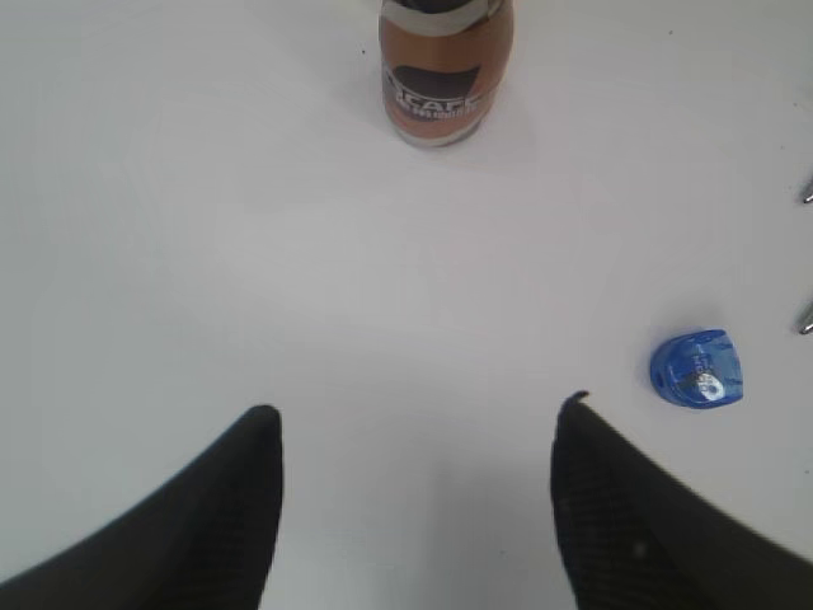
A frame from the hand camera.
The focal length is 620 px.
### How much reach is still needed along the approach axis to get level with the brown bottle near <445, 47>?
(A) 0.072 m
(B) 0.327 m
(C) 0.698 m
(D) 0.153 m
(D) 0.153 m

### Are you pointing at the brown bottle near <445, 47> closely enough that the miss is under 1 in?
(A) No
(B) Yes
(A) No

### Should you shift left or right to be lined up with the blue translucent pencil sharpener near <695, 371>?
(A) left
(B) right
(B) right

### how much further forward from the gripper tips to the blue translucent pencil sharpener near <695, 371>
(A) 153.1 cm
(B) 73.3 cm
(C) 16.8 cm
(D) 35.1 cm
(C) 16.8 cm

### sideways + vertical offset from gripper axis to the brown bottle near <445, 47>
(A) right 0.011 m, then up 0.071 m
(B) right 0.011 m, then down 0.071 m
(A) right 0.011 m, then up 0.071 m

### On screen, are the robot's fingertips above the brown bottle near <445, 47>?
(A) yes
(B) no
(B) no

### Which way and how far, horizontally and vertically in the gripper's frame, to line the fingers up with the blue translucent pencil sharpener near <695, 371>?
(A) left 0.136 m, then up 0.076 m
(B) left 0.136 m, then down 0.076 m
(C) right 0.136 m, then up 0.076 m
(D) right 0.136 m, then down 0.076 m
(D) right 0.136 m, then down 0.076 m

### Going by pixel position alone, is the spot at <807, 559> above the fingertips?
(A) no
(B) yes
(A) no

